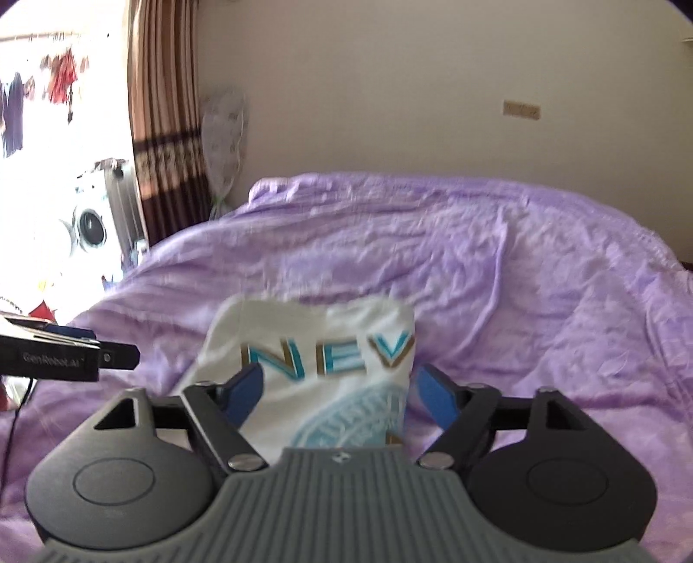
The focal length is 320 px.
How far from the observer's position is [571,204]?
91.9 centimetres

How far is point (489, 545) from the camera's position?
0.033 m

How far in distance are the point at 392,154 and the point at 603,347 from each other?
72.65 inches

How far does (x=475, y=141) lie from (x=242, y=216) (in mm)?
1601

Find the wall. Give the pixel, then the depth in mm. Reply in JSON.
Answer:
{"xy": [390, 108], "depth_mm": 1805}

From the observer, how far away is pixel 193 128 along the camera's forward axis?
1.816m

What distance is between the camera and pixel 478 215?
34.81 inches

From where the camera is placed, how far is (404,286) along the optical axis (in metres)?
0.567

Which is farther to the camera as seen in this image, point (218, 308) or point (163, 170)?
point (163, 170)

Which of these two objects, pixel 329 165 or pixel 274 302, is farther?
pixel 329 165

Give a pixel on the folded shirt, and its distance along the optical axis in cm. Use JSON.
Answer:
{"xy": [321, 368], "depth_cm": 35.2}

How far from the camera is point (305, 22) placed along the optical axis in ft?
5.286

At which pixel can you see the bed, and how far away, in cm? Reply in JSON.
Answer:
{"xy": [498, 282], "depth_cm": 53.3}

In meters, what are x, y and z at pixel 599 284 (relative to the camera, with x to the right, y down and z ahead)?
(0.506, -0.008, 0.485)

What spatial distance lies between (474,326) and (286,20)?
2.277 meters

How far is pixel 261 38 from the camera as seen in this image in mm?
1703

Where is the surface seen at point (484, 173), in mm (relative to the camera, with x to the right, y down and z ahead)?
(923, -734, 1840)

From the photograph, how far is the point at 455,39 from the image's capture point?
4.882 feet

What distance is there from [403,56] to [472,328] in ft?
6.331

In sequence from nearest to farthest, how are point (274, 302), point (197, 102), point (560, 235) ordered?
point (274, 302), point (560, 235), point (197, 102)
